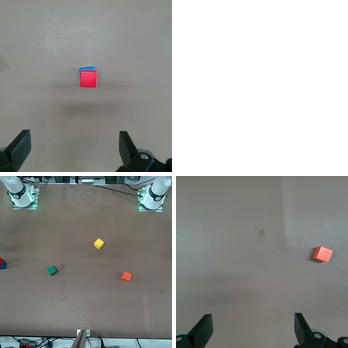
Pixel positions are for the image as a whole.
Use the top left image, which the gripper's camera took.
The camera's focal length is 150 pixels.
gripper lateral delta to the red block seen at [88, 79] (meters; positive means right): 0.02
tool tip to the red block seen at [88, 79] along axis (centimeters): 29
